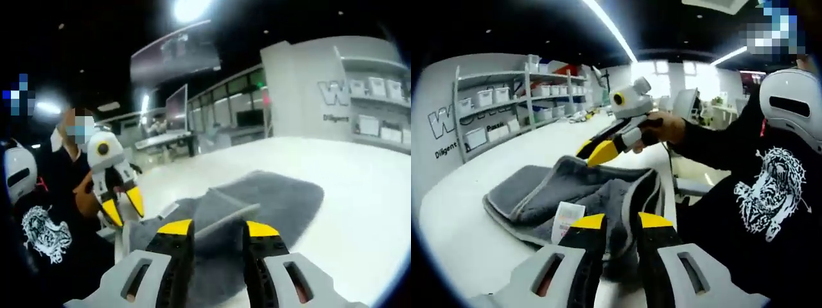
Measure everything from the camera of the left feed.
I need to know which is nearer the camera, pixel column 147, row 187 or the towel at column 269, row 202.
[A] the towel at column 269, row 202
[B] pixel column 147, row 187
A

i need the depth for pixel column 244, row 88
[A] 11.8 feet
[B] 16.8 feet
A

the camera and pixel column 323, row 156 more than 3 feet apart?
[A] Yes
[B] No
B

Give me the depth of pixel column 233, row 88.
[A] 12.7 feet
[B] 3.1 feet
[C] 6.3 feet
A

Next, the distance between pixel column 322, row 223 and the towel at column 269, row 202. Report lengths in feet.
0.3 feet

